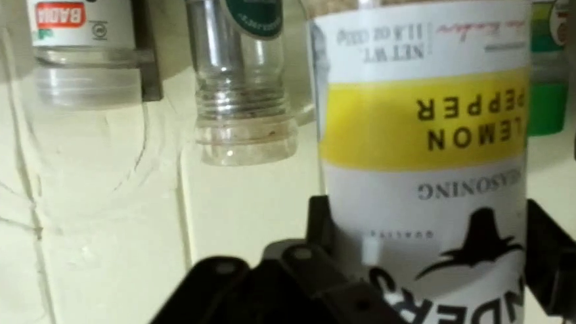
* **the oregano bottle @ x=78, y=0 ↔ the spot at x=494, y=4 distance:** 169 millimetres
* **the oregano bottle @ x=78, y=0 distance to camera:** 210 millimetres
* **farther target (the spot at x=494, y=4, the spot at x=129, y=261):** the spot at x=129, y=261
* **viewer distance to the spot at x=391, y=189:** 125 millimetres
* **the spot at x=222, y=175 camera range:** 277 millimetres
* **the spot at x=549, y=143 depth value:** 260 millimetres
* **foreground pick, the spot at x=529, y=50 vs the spot at x=33, y=140:** the spot at x=529, y=50
